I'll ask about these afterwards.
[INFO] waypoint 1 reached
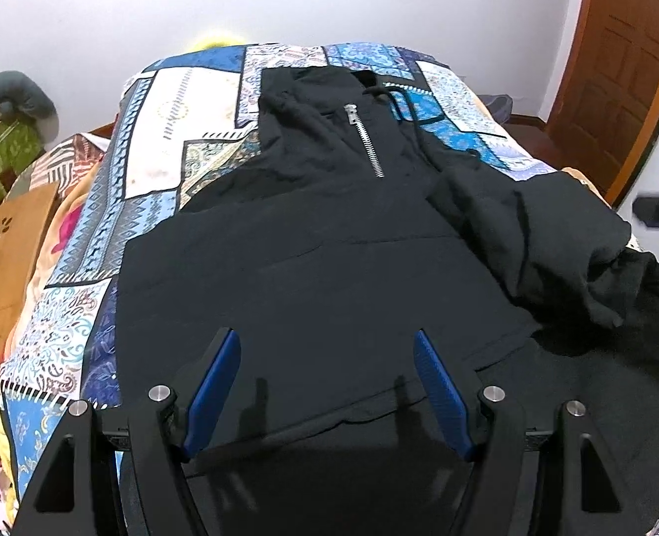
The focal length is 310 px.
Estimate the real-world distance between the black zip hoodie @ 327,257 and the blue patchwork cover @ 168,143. My estimate is 30.5 cm.
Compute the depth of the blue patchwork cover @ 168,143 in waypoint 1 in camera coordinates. Its depth is about 35.9 cm.
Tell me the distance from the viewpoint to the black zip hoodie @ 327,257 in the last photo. Estimated at 23.6 cm.
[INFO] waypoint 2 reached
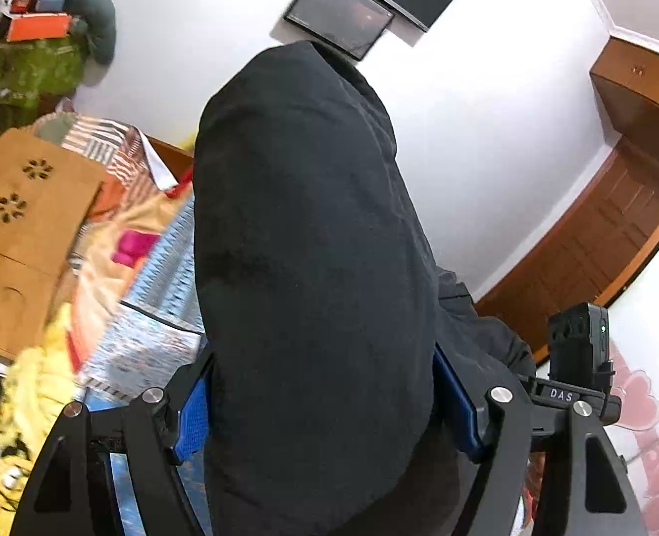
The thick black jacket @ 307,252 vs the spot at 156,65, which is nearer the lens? Should be the thick black jacket @ 307,252.
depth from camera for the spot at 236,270 Estimated at 9.7 cm.
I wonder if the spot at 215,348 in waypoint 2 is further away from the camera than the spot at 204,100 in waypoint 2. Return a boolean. false
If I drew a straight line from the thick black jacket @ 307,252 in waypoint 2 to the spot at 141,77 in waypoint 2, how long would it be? Roughly 154.6 cm.
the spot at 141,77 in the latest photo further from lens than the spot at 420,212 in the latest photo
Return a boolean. false
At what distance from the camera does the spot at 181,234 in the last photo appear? Looks like 48.3 cm.
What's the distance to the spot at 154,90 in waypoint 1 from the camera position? Roughly 39.3 cm from the viewpoint.
